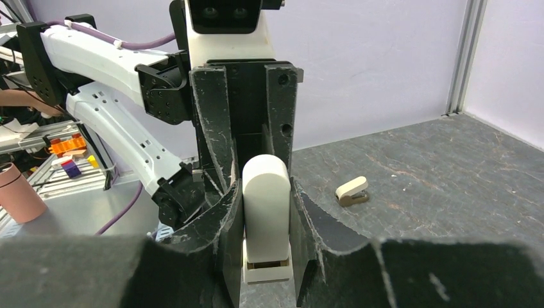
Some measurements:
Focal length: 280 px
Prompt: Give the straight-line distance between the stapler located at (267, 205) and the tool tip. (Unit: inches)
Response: About 1.0 in from the stapler located at (267, 205).

